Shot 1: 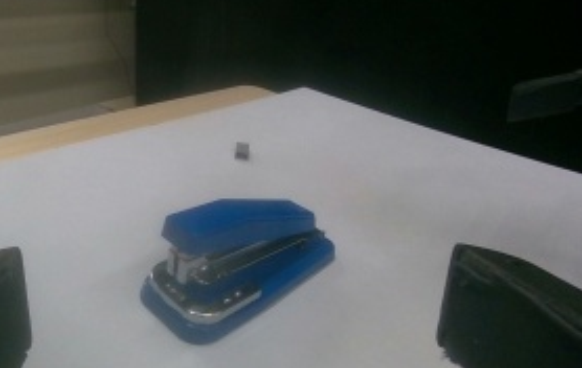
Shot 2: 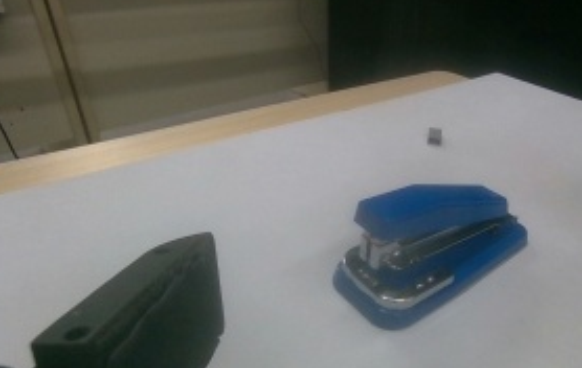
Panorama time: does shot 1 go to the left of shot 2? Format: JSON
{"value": "no"}

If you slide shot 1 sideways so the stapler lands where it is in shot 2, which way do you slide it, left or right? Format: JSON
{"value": "right"}

